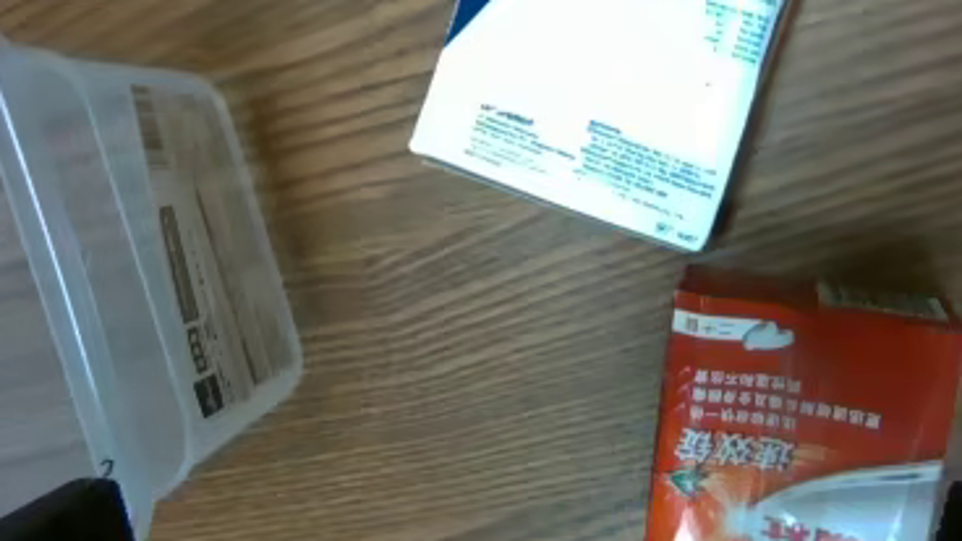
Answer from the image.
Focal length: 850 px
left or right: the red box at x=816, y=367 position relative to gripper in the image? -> right
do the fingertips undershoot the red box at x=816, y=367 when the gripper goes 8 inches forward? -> No.
